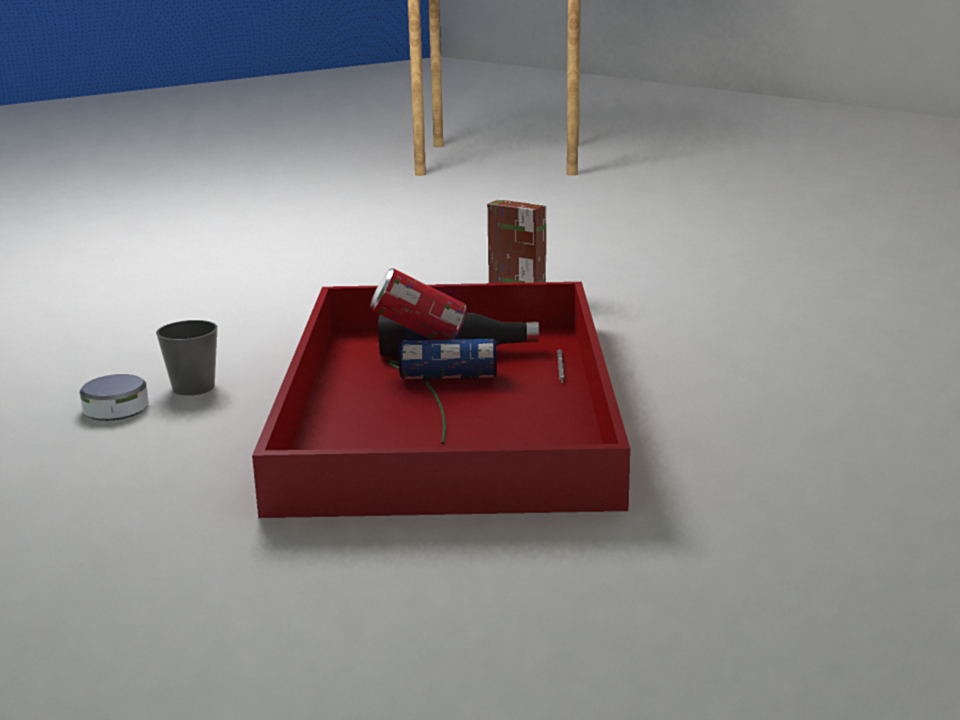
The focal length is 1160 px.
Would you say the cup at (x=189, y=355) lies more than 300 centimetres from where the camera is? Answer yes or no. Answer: No.
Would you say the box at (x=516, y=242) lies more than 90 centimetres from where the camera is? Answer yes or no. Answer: Yes.
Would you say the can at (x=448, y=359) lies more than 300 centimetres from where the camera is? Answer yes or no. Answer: No.
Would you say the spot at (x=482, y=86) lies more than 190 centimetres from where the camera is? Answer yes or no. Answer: Yes.
